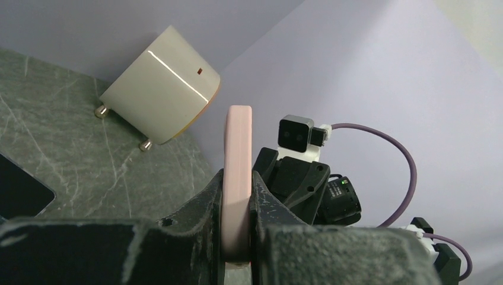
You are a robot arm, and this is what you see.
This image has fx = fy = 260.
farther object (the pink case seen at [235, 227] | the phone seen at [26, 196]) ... the phone
